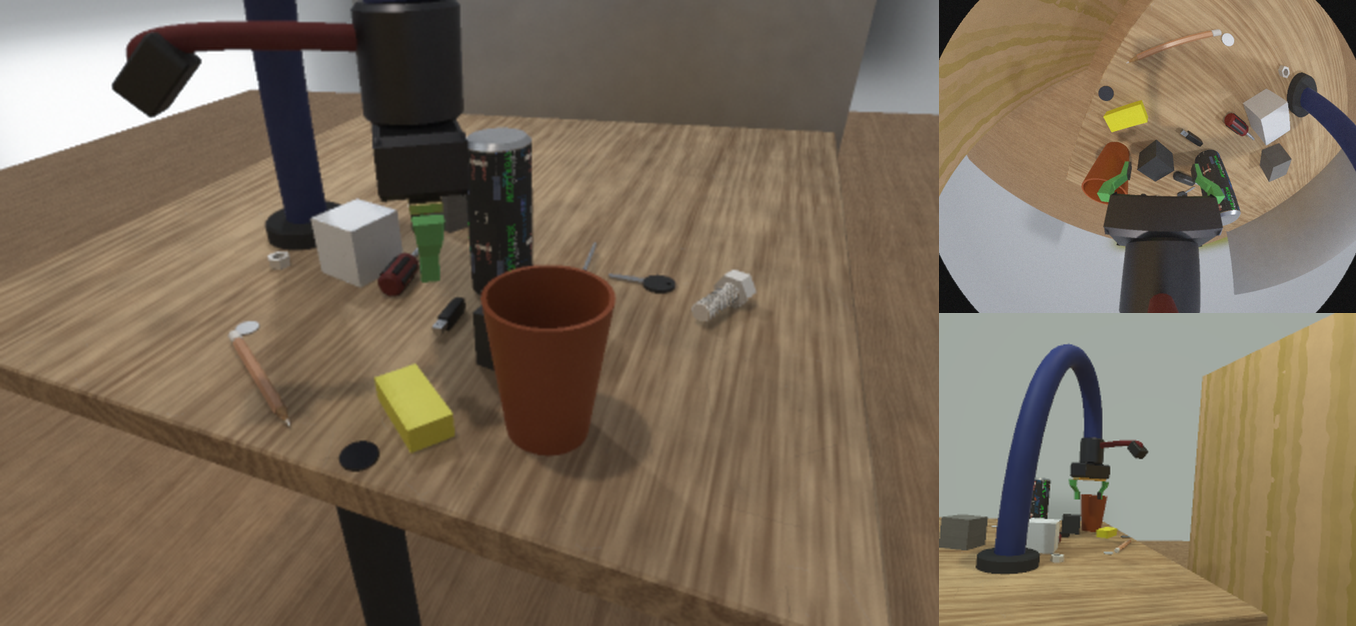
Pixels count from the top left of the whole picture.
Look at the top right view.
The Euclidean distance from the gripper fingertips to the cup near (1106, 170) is 8.0 cm.
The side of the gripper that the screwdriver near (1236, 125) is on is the right.
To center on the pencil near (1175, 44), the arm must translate right.
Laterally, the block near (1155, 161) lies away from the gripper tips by 0.6 cm to the left.
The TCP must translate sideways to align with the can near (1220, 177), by 9.5 cm to the right.
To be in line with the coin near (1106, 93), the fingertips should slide 8.3 cm to the left.
